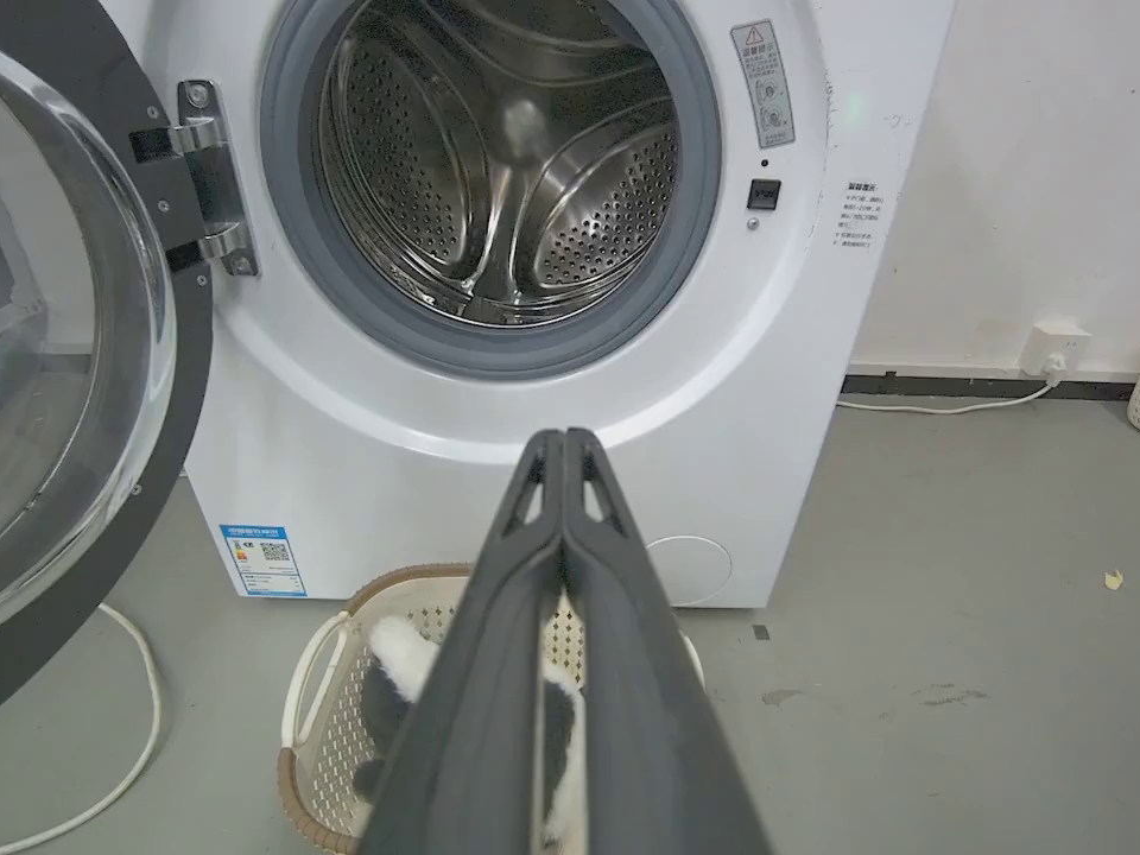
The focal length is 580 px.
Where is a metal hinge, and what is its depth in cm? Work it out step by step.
Location: (196, 138)
Endpoints: (185, 81), (229, 272)
Size in the image = sqrt((229 - 185)^2 + (272 - 81)^2) = 196 px
True size: about 13.8 cm
Depth = focal length * true size / size in the image = 580 * 13.8 / 196 = 40.8 cm
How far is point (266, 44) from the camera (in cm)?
38.7
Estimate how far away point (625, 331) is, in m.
0.499
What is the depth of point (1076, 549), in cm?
80.2
